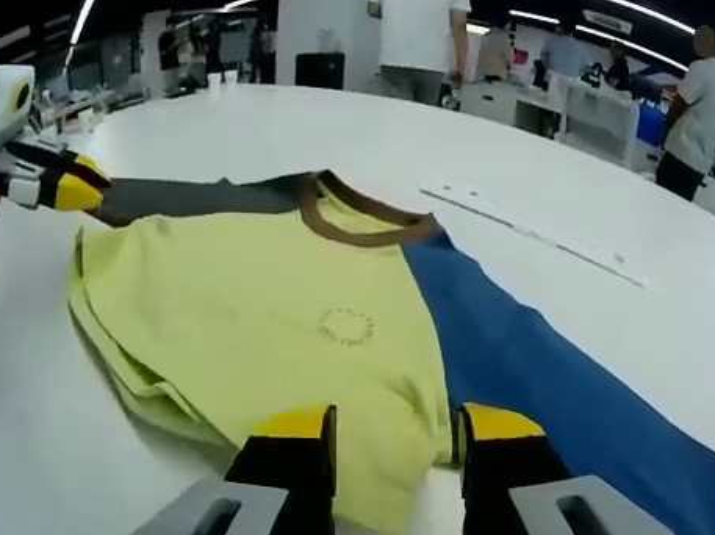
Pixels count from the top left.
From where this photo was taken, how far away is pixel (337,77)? 240.7 cm
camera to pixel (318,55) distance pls 229.2 cm
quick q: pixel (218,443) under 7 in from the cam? Yep
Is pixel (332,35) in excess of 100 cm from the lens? Yep
